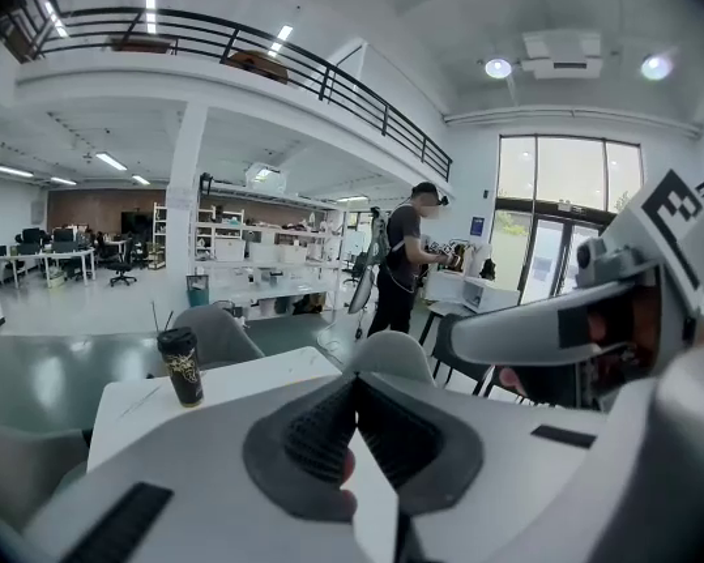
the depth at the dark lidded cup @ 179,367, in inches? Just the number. 12.4
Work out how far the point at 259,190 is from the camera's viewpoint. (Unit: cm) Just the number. 195.6
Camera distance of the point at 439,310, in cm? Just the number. 147.0
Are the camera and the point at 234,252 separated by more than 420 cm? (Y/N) N
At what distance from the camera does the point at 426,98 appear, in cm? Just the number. 333.0
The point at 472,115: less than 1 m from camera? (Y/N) N
